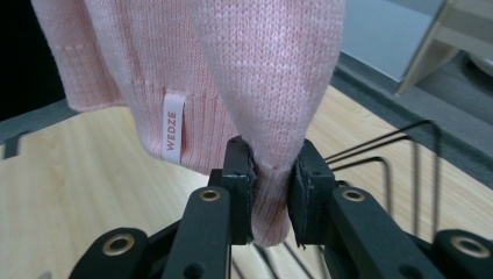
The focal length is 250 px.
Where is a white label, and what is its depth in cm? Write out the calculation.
Position in the image: (173, 127)
Endpoints: (162, 127), (181, 128)
Apparent size = √((181 − 162)² + (128 − 127)²) = 19 px
Actual size ≈ 1.2 cm
Depth = focal length × actual size ÷ apparent size = 250 × 1.2 ÷ 19 = 15.8 cm
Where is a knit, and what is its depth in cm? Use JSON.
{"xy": [270, 192], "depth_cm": 9.2}
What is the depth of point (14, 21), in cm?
101.7
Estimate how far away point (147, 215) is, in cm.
32.7
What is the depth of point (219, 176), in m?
0.089
